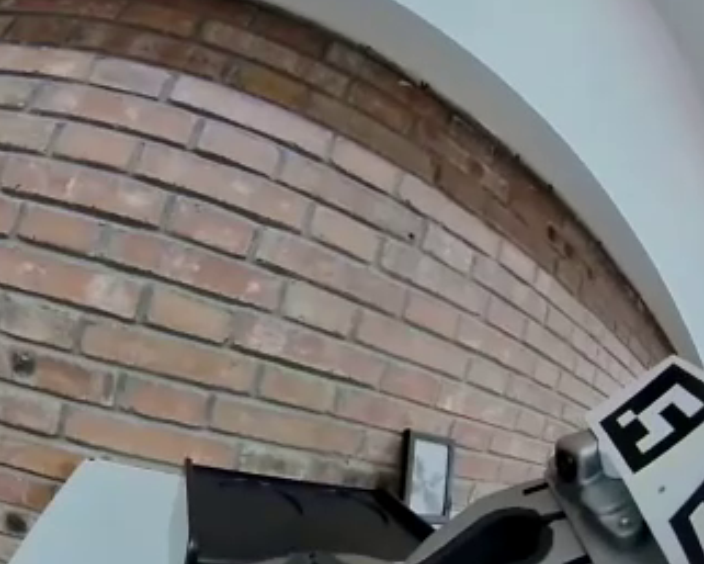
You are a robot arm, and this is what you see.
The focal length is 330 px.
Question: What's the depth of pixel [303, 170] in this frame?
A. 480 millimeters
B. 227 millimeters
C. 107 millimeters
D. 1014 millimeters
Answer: A.

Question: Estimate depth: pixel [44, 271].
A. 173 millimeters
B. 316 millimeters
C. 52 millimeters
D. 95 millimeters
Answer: B.

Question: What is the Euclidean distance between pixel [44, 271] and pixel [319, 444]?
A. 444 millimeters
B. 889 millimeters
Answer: A.

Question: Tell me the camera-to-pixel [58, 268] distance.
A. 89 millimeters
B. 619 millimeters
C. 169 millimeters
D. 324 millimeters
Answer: D.

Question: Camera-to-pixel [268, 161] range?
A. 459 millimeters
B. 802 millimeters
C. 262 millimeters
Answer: A.

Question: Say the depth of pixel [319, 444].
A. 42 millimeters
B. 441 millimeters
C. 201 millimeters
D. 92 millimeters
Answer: B.

